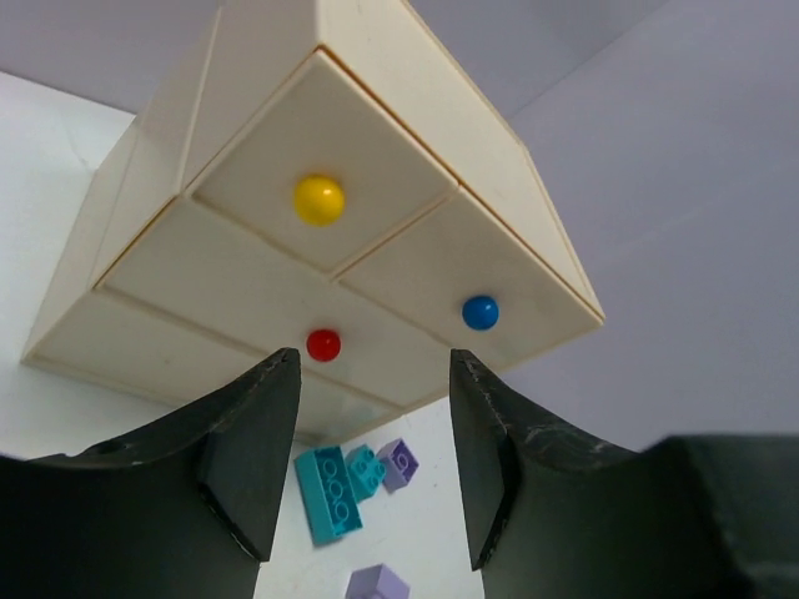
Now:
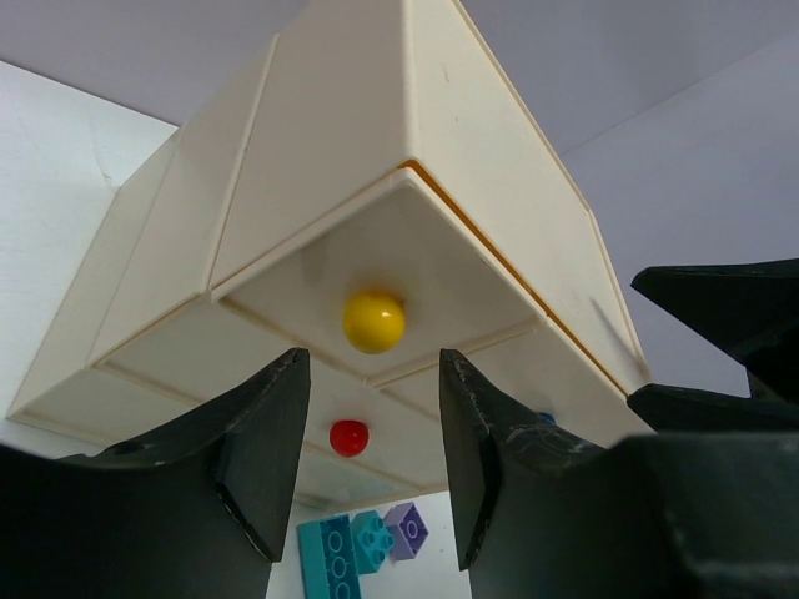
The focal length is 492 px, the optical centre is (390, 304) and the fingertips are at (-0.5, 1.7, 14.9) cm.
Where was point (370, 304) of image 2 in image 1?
[313, 183]
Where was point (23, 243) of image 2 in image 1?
[16, 219]
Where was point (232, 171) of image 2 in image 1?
[191, 110]
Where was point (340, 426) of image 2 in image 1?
[314, 335]
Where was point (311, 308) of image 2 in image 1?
[268, 199]
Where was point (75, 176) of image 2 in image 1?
[55, 162]
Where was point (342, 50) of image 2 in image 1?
out of view
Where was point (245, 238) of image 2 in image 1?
[207, 147]
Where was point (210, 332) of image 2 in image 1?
[189, 236]
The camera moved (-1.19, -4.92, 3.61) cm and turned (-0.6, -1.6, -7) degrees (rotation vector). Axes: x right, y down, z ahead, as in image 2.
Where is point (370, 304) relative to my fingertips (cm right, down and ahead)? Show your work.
Match in image 1: (313, 183)
Lens distortion: small
Without the rotation = (313, 183) rotated by (0.6, 1.6, 7) degrees = (342, 170)
Disparity in y = 170 - 304 = -134 px
Pixels from centre = 170 - 304 = -134 px
Depth = (focal length · move down - pixels from centre · move ahead) / disparity = (492 · (-4.92) - (-134) · 3.61) / (-134) = (-2420.64 - (-483.74)) / (-134) = -1936.9 / (-134) = 14.5 cm
Right of the camera = (x - centre x) · depth / focal length = (370 - 390) · 14.5 / 492 = -0.6 cm
Down from the camera = (y - centre y) · depth / focal length = (304 - 304) · 14.5 / 492 = 0.0 cm
Offset = (right, down, depth) - fingertips = (-0.6, 0.0, 14.5) - (-0.5, 1.7, 14.9) = (-0.1, -1.7, -0.4) cm
Between the fingers? maybe
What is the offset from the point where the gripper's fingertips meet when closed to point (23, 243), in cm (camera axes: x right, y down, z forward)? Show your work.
Match in image 1: (16, 219)
Lens distortion: small
Without the rotation = (16, 219) rotated by (0.6, 1.6, 7) degrees = (49, 172)
Disparity in y = 172 - 243 = -71 px
Pixels from centre = 172 - 304 = -132 px
Depth = (focal length · move down - pixels from centre · move ahead) / disparity = (492 · (-4.92) - (-132) · 3.61) / (-71) = (-2420.64 - (-476.52)) / (-71) = -1944.12 / (-71) = 27.4 cm
Right of the camera ≈ -20.8 cm
Down from the camera ≈ -3.4 cm
Offset = (right, down, depth) - fingertips = (-20.8, -3.4, 27.4) - (-0.5, 1.7, 14.9) = (-20.3, -5.1, 12.5) cm
Between the fingers? no
